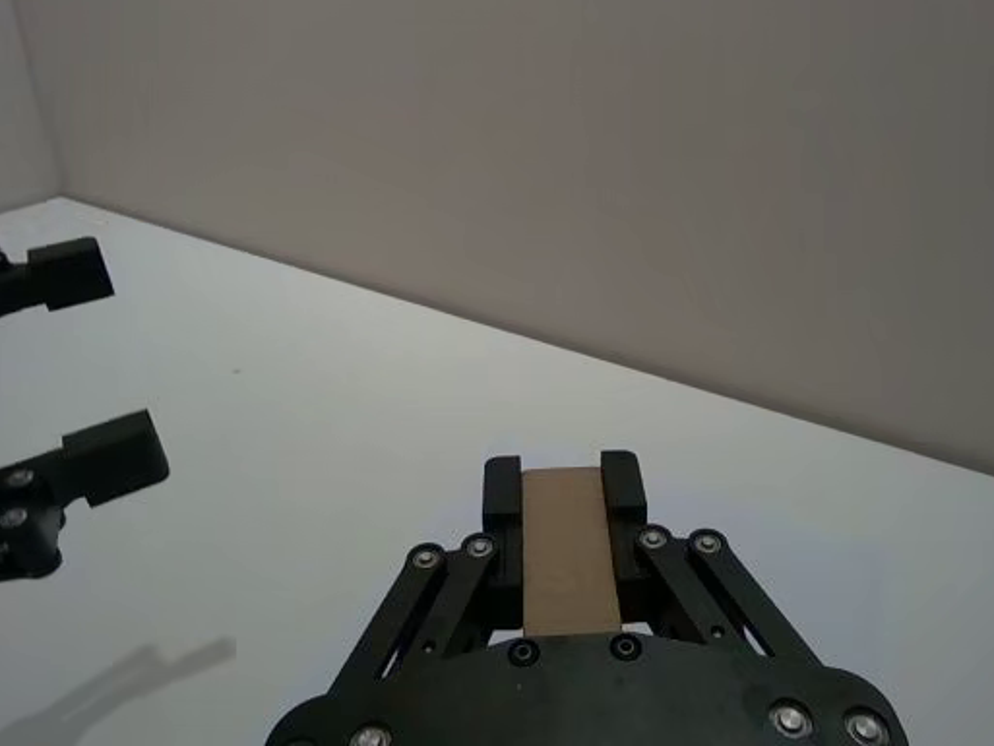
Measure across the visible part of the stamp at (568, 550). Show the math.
True size ≈ 1.8 cm
Endpoints: (525, 551), (612, 550)
Apparent size = sqrt((612 - 525)^2 + (551 - 550)^2) = 87 px
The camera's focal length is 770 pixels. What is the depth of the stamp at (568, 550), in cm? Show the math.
Depth = focal length * true size / apparent size = 770 * 1.8 / 87 = 15.9 cm
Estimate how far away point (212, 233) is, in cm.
69.8
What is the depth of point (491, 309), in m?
0.574
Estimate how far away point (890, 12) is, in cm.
37.3
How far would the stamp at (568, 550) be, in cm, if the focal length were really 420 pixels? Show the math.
Depth = focal length * true size / apparent size = 420 * 1.8 / 87 = 8.7 cm
